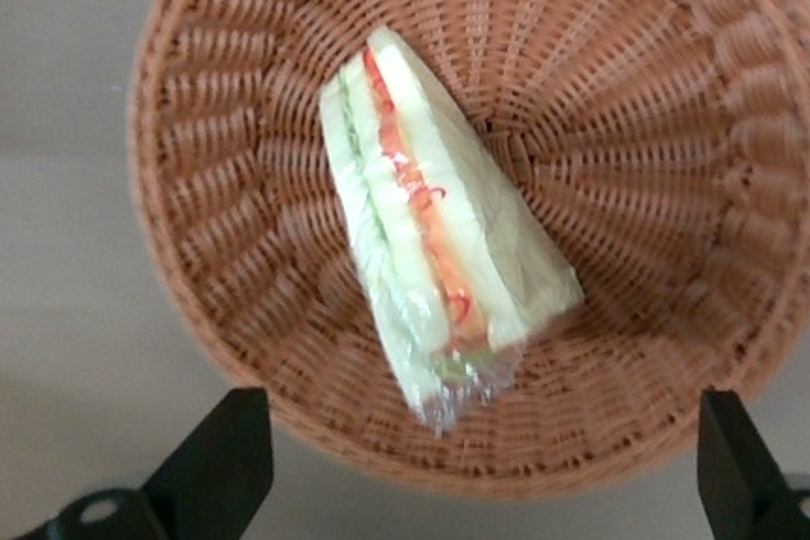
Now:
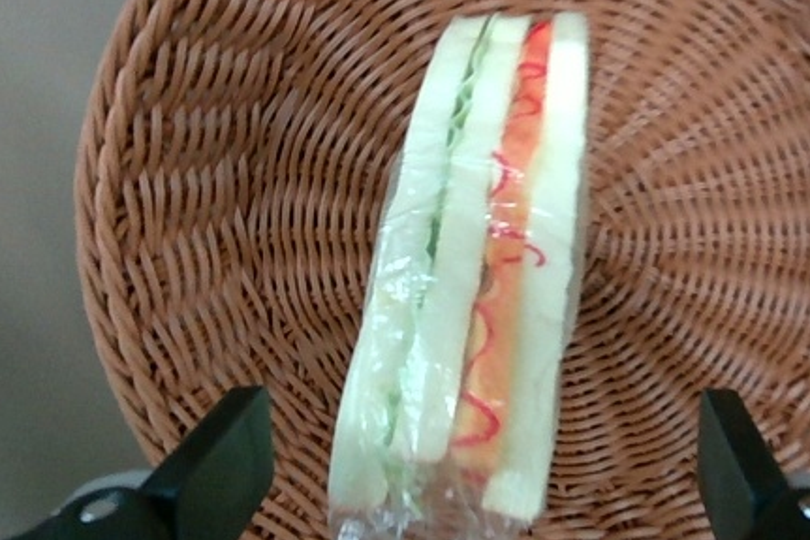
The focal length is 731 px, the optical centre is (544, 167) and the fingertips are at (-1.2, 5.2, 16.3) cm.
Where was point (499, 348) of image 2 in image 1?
[445, 259]
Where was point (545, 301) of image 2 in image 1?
[456, 213]
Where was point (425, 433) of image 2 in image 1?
[423, 334]
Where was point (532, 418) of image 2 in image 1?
[485, 284]
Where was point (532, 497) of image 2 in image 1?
[516, 327]
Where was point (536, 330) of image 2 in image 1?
[457, 232]
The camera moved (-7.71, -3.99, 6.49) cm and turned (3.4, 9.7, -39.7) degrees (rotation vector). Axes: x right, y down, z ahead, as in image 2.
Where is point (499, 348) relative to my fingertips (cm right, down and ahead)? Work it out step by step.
Match in image 1: (445, 259)
Lens distortion: small
Without the rotation = (445, 259) rotated by (-3.4, -9.7, 39.7) degrees = (270, 173)
Parallax in x = 270 - 499 = -229 px
Pixels from centre = 270 - 544 = -274 px
Depth = (focal length * move right - pixels from centre * move ahead) / parallax = (731 * (-7.71) - (-274) * 6.49) / (-229) = (-5636.01 - (-1778.26)) / (-229) = -3857.75 / (-229) = 16.8 cm
Right of the camera = (x - centre x) * depth / focal length = (499 - 544) * 16.8 / 731 = -1.0 cm
Down from the camera = (y - centre y) * depth / focal length = (348 - 167) * 16.8 / 731 = 4.2 cm
From the fingertips = (right, down, depth) - fingertips = (-1.0, 4.2, 16.8) - (-1.2, 5.2, 16.3) = (0.2, -1.0, 0.5) cm
Would closing now pinch that exact spot? maybe
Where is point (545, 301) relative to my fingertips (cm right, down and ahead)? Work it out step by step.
Match in image 1: (456, 213)
Lens distortion: small
Without the rotation = (456, 213) rotated by (-3.4, -9.7, 39.7) degrees = (312, 144)
Parallax in x = 312 - 545 = -233 px
Pixels from centre = 312 - 544 = -232 px
Depth = (focal length * move right - pixels from centre * move ahead) / parallax = (731 * (-7.71) - (-232) * 6.49) / (-233) = (-5636.01 - (-1505.68)) / (-233) = -4130.33 / (-233) = 17.7 cm
Right of the camera = (x - centre x) * depth / focal length = (545 - 544) * 17.7 / 731 = 0.0 cm
Down from the camera = (y - centre y) * depth / focal length = (301 - 167) * 17.7 / 731 = 3.2 cm
From the fingertips = (right, down, depth) - fingertips = (0.0, 3.2, 17.7) - (-1.2, 5.2, 16.3) = (1.2, -2.0, 1.4) cm
Would closing now pinch that exact spot? no
